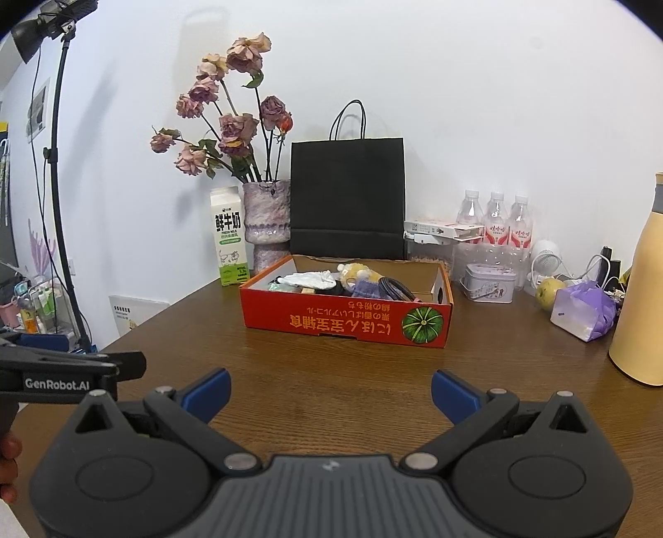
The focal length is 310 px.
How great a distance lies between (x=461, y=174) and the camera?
2.080 feet

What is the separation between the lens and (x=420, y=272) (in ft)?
2.017

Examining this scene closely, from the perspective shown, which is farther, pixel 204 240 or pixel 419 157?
pixel 204 240

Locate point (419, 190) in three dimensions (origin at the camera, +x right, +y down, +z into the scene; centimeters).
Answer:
(20.4, -25.5, 67.8)

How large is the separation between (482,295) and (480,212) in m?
0.207

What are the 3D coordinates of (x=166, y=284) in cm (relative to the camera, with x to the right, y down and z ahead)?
(-59.8, -4.8, 99.9)

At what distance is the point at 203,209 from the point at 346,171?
487 mm

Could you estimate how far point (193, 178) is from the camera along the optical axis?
824 mm

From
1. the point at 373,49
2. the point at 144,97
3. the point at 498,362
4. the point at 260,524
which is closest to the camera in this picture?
the point at 260,524

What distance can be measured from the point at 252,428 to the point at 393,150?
0.540 meters

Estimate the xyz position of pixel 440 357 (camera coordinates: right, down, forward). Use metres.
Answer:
(0.151, 0.083, 0.407)

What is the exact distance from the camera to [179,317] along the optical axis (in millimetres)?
546

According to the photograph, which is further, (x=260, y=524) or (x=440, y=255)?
(x=440, y=255)

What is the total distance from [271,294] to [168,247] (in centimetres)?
68.7

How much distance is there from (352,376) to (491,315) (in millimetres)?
320

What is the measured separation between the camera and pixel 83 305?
1252mm

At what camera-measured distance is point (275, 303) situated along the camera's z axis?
468mm

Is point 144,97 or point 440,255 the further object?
point 144,97

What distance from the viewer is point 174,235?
0.915 m

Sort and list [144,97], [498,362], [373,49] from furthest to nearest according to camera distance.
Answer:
[144,97] → [373,49] → [498,362]

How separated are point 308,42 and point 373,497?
897mm

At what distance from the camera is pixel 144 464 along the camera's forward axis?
0.047 metres

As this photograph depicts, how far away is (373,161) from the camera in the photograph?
57.9 centimetres
